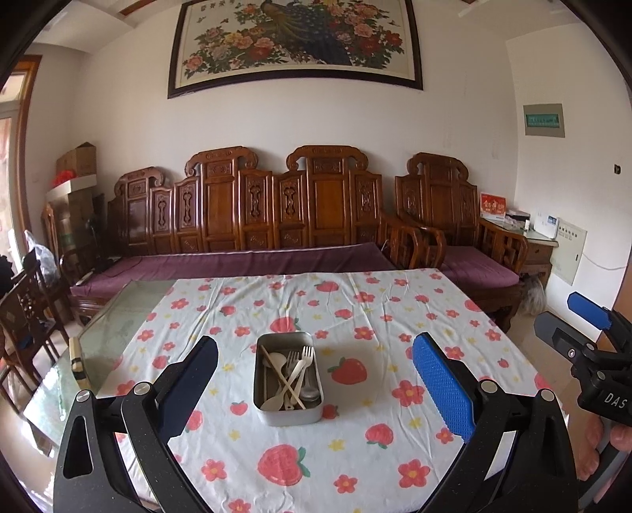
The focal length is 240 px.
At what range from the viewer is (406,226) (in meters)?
1.080

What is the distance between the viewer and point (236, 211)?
4.730 ft

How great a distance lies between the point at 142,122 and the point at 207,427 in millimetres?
1941

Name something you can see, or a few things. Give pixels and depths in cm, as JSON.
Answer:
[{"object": "strawberry-print cloth", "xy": [356, 316], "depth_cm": 66.7}, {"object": "purple cushion", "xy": [237, 268], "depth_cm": 120.9}, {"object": "armchair", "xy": [474, 253], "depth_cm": 135.2}, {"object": "grey metal tin", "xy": [287, 412], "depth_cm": 33.9}]

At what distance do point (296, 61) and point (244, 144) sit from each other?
2.198ft

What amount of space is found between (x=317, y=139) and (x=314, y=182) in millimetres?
290

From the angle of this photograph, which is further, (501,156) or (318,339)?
(501,156)

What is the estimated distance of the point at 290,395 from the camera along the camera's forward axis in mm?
408

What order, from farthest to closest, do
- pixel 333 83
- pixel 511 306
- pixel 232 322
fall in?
pixel 333 83
pixel 511 306
pixel 232 322

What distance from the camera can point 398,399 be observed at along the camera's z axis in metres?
0.402

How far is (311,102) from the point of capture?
1.280 meters

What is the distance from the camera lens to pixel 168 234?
56.61 inches

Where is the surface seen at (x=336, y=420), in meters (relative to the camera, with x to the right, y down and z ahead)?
(0.037, 0.270, 0.372)

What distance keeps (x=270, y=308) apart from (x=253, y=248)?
0.866 m

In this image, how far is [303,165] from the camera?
1421 millimetres

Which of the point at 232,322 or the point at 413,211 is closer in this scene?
the point at 232,322

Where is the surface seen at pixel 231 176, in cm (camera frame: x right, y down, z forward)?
(-53.2, -58.3, 139.5)

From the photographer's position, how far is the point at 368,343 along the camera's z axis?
56.2 centimetres
